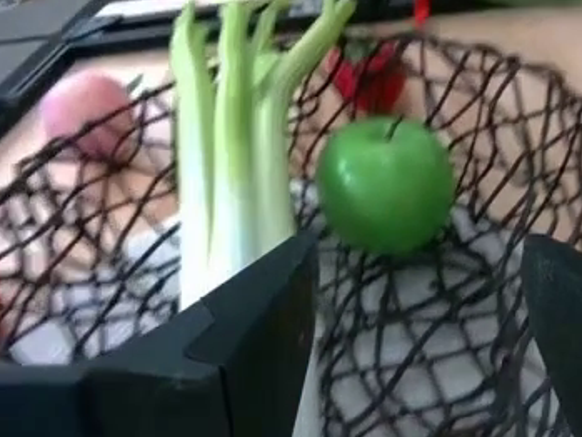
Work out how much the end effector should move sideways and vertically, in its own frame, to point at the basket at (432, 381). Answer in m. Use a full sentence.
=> In the gripper's own frame, pointing the fingers straight at the basket at (432, 381) calls for a shift of 0.019 metres right and 0.137 metres down.
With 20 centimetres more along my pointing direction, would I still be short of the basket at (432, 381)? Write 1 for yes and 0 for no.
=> 0
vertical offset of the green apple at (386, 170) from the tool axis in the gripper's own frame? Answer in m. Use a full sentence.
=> The gripper's vertical error to the green apple at (386, 170), expressed in its own frame, is 0.047 metres down.
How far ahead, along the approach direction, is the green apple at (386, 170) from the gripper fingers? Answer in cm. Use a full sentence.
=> The along-axis distance from the fingertips to the green apple at (386, 170) works out to 17.3 centimetres.
